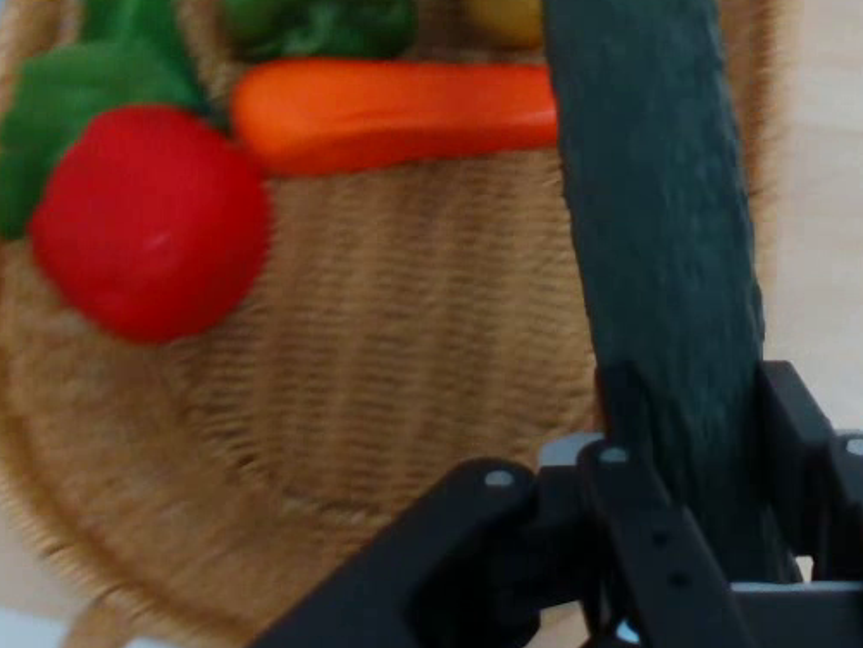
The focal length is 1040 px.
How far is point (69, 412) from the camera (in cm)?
36.3
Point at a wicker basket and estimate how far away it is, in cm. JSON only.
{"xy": [193, 478], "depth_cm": 37.6}
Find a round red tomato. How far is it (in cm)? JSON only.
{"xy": [152, 219], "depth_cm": 33.3}
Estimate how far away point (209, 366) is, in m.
0.39
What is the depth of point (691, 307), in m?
0.19
